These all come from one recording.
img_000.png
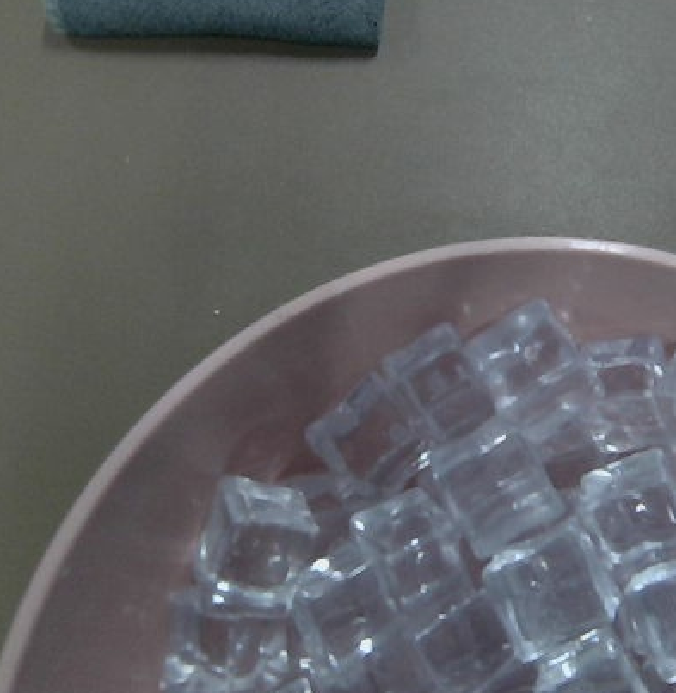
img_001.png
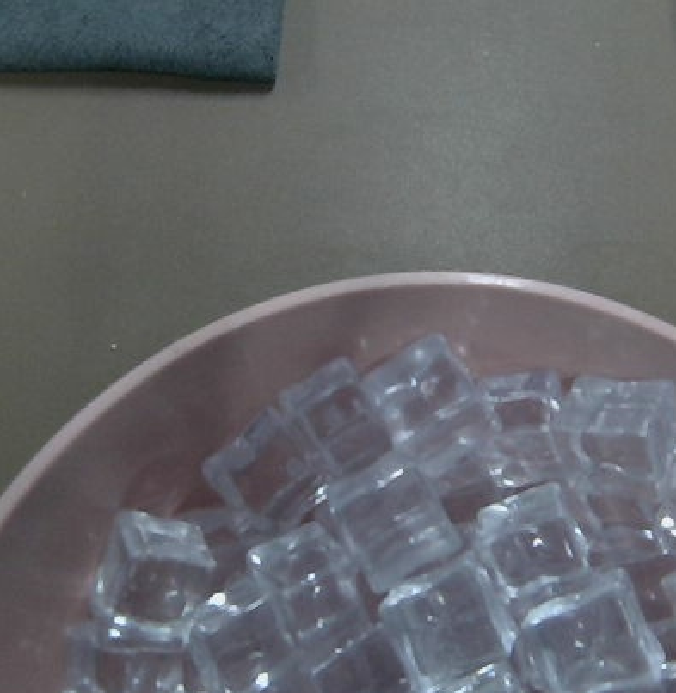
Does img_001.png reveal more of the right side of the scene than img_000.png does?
Yes.

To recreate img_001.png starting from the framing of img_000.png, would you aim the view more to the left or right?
Right.

